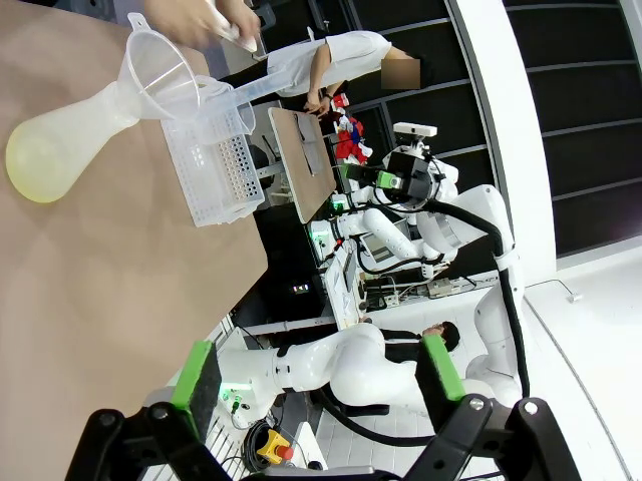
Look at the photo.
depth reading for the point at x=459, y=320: 3.97 m
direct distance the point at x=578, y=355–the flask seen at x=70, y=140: 3.97 m
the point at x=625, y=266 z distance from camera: 3.72 m
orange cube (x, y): not found
